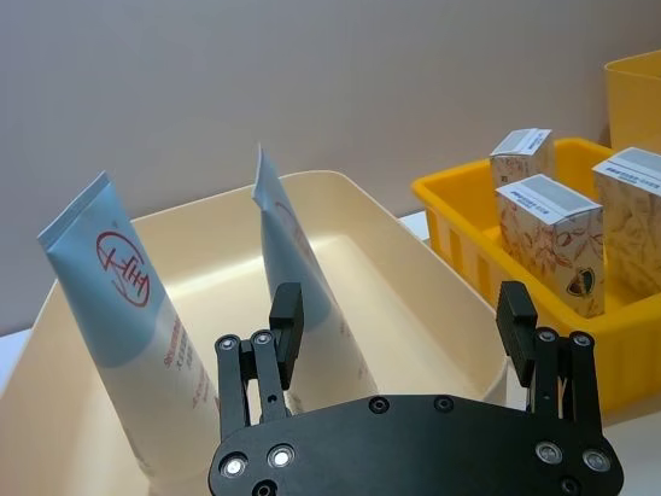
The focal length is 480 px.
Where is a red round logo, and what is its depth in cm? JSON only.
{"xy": [118, 255], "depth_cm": 21.5}
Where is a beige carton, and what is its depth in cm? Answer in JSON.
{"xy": [655, 197], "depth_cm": 27.9}
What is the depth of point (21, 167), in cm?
40.7
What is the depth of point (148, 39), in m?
0.400
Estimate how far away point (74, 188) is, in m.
0.427
